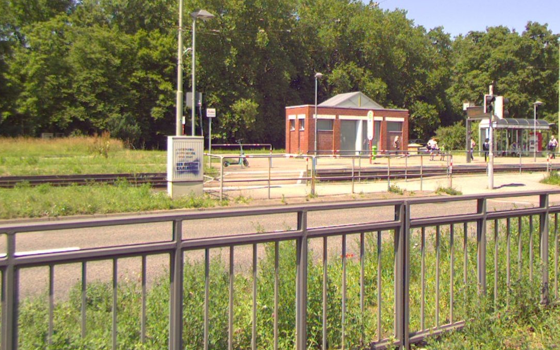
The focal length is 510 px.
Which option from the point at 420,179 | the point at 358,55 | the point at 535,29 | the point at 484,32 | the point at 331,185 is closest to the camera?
the point at 331,185

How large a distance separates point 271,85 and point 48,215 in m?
49.9

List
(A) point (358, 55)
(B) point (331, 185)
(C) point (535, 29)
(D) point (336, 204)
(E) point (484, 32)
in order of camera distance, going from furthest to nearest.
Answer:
(A) point (358, 55)
(E) point (484, 32)
(C) point (535, 29)
(B) point (331, 185)
(D) point (336, 204)

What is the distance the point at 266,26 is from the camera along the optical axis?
56.5 meters

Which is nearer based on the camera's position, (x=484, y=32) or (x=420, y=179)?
(x=420, y=179)

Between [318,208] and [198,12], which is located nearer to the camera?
[318,208]

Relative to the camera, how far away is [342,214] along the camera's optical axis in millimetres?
10225

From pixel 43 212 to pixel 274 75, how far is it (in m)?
50.7

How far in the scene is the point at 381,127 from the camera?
35.3 m

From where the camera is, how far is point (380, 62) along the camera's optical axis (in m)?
70.8

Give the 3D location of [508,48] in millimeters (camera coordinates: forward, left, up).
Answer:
(58735, -27497, 14532)

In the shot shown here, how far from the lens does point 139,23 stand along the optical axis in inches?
2404

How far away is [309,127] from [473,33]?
145 feet

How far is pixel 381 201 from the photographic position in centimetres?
1274

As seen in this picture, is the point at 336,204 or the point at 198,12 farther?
the point at 198,12

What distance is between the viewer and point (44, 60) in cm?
4906

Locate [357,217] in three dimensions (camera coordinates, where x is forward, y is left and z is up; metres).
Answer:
(9.93, -1.53, -0.80)

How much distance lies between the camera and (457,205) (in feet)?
38.2

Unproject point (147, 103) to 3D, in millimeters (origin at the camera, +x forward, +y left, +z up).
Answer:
(51802, 13428, 7016)

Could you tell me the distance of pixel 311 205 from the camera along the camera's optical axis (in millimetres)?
12053

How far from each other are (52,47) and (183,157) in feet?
171

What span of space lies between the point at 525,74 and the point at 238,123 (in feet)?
111

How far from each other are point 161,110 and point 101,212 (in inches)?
1626
